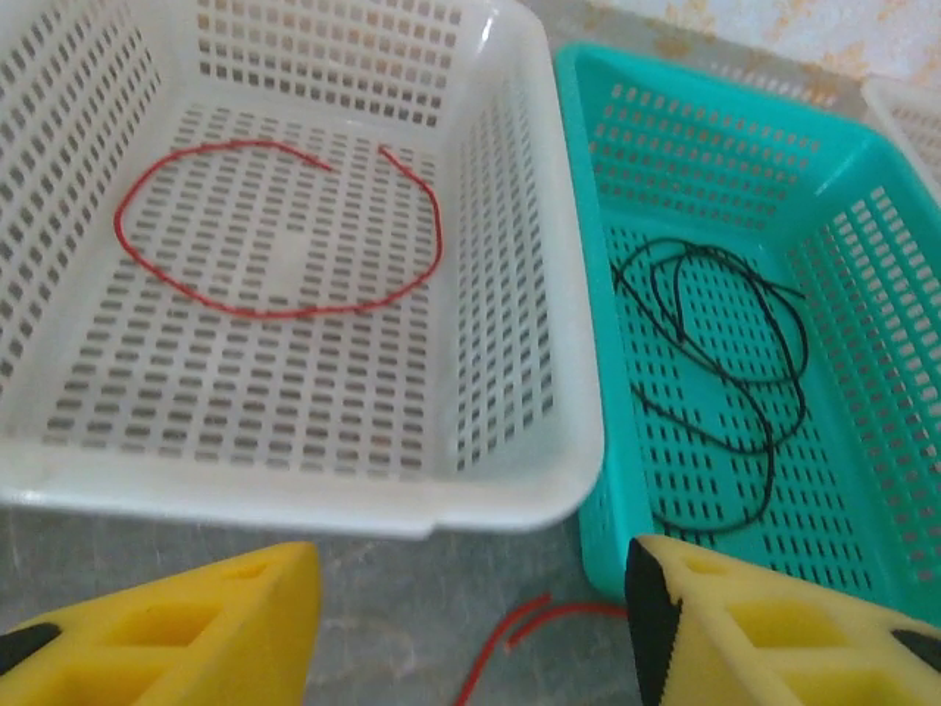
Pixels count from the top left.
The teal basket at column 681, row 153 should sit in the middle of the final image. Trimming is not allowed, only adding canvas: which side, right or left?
right
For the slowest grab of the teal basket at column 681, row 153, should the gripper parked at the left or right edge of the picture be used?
left
